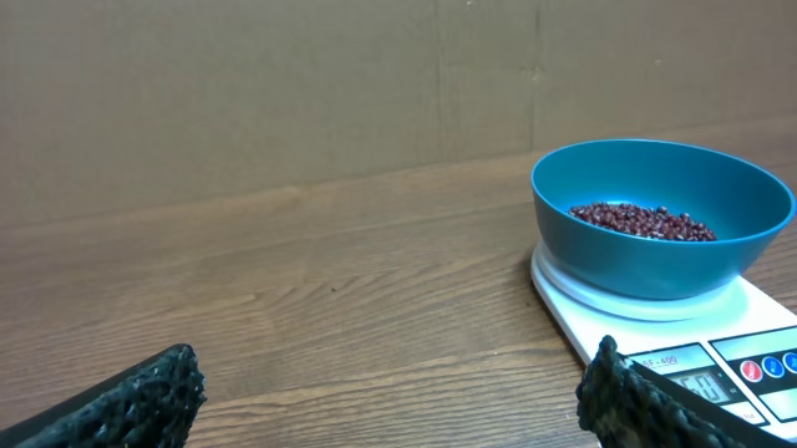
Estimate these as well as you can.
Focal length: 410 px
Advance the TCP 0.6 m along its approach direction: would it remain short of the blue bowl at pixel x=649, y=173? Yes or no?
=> No.
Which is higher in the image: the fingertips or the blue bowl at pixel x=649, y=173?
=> The blue bowl at pixel x=649, y=173.
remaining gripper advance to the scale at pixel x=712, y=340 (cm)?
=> About 13.7 cm.
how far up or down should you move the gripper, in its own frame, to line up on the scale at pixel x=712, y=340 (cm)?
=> Down 11.5 cm.
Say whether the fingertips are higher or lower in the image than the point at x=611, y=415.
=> Higher.
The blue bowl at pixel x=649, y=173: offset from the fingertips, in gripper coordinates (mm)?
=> Right 224 mm, down 45 mm, forward 275 mm.
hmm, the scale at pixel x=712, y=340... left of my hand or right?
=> Right.
